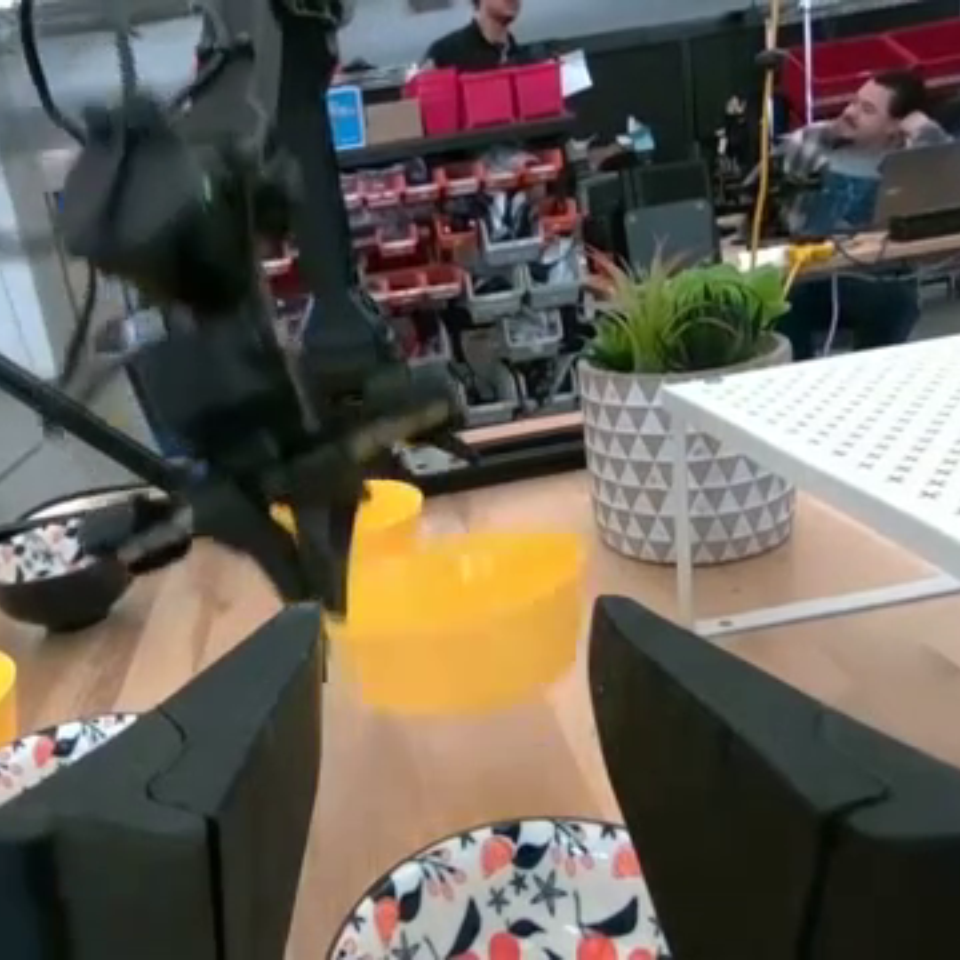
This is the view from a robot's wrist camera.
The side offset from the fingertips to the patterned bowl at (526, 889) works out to 0.04 metres right.
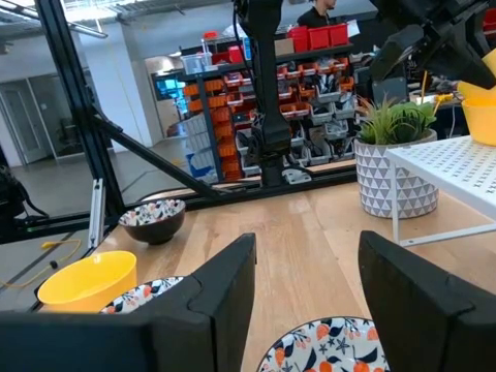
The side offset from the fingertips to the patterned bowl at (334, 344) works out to 0.04 metres right.
